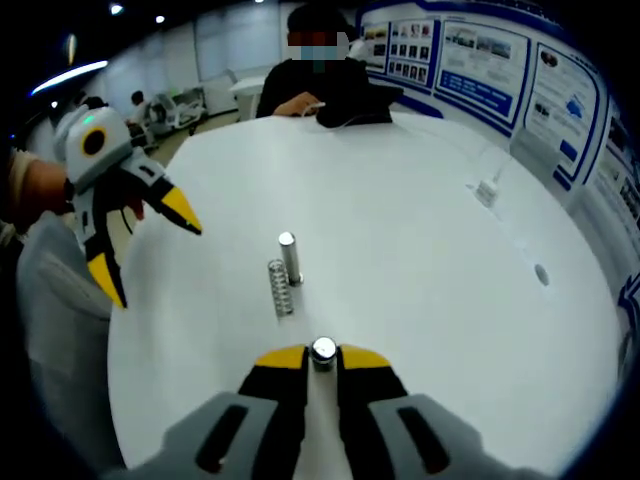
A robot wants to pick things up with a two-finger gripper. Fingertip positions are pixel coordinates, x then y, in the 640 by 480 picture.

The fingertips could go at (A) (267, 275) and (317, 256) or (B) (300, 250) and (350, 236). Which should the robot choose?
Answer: A

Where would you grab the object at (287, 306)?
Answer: [[257, 269], [326, 259]]

